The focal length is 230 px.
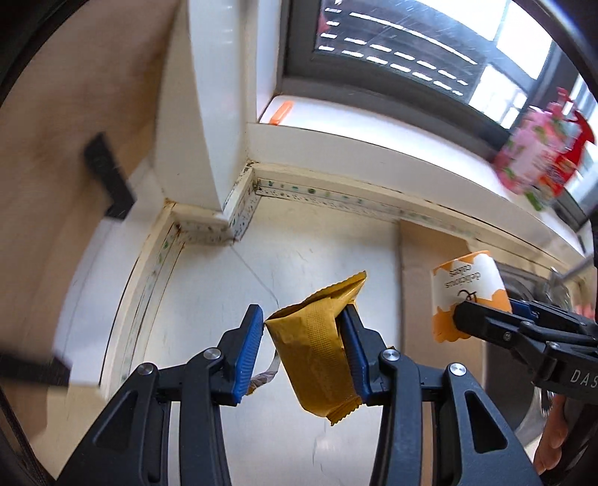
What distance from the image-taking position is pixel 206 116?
0.562 ft

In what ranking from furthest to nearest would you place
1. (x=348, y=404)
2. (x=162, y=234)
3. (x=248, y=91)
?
(x=162, y=234)
(x=248, y=91)
(x=348, y=404)

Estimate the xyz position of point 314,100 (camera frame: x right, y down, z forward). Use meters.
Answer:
(0.027, -0.247, 0.313)

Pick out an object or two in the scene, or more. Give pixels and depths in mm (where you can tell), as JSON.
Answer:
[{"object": "crumpled yellow snack wrapper", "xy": [318, 348], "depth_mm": 106}, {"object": "small silver scrap", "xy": [264, 378]}, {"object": "white window sill", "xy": [374, 123]}, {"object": "white counter", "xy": [321, 258], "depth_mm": 305}]

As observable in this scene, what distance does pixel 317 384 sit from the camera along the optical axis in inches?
4.14

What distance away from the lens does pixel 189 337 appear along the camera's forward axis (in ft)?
0.779

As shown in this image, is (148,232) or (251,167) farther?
(251,167)

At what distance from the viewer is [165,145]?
0.627 feet

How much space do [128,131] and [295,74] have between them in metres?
0.308

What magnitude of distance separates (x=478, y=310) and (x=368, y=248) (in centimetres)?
21.6

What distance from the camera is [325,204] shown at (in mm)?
350

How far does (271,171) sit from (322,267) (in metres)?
0.159

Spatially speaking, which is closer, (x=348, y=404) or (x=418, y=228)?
(x=348, y=404)

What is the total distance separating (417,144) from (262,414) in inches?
16.26

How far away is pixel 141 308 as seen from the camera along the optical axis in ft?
0.763

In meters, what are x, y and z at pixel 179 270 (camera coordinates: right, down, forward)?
(-0.155, 0.023, 0.275)

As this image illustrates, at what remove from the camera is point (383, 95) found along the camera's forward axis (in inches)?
12.00

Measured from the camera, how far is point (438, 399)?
61 millimetres
